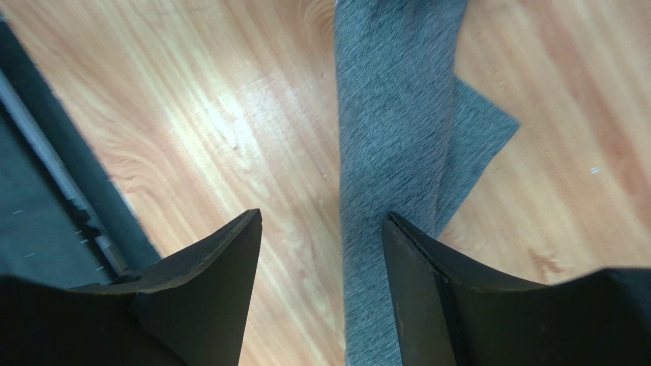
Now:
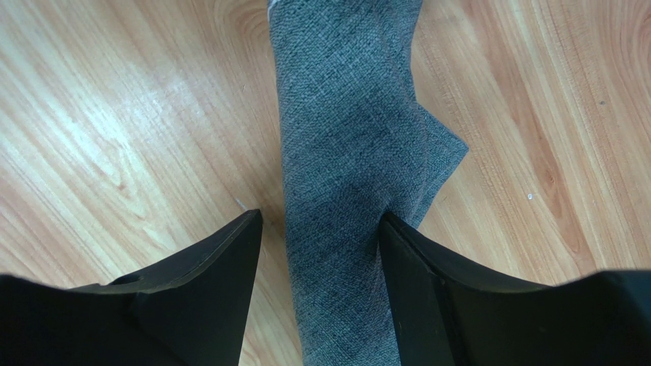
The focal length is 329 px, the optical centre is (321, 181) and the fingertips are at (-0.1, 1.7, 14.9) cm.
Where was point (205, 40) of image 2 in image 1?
[296, 41]
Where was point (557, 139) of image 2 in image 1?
[626, 113]
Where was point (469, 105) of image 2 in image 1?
[520, 83]
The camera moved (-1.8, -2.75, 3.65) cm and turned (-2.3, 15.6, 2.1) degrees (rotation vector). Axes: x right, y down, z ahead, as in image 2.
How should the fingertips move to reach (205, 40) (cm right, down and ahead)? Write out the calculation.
Match in image 1: (296, 41)
Lens distortion: small
Corrected for the turn = (296, 41) rotated by (2.3, -15.6, -2.1) degrees = (194, 18)
Shift in y = 18 - 40 = -22 px
Pixels from centre = 18 - 181 = -163 px
Depth = (focal length * move down - pixels from centre * move ahead) / shift = (329 * (-2.75) - (-163) * 3.65) / (-22) = (-904.75 - (-594.95)) / (-22) = -309.8 / (-22) = 14.1 cm
Right of the camera = (x - centre x) * depth / focal length = (205 - 321) * 14.1 / 329 = -5.0 cm
Down from the camera = (y - centre y) * depth / focal length = (40 - 181) * 14.1 / 329 = -6.0 cm
Offset = (right, down, depth) - fingertips = (-5.0, -6.0, 14.1) - (-0.1, 1.7, 14.9) = (-4.9, -7.7, -0.8) cm
Between the fingers? no
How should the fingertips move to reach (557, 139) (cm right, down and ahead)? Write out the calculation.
Match in image 1: (626, 113)
Lens distortion: small
Corrected for the turn = (626, 113) rotated by (2.3, -15.6, -2.1) degrees = (490, 104)
Shift in x = 490 - 557 = -67 px
Pixels from centre = 490 - 321 = 169 px
Depth = (focal length * move right - pixels from centre * move ahead) / shift = (329 * (-1.8) - 169 * 3.65) / (-67) = (-592.2 - 616.85) / (-67) = -1209.05 / (-67) = 18.0 cm
Right of the camera: about 13.1 cm
Down from the camera: about -2.4 cm
Offset = (right, down, depth) - fingertips = (13.1, -2.4, 18.0) - (-0.1, 1.7, 14.9) = (13.2, -4.1, 3.1) cm
Between the fingers? no
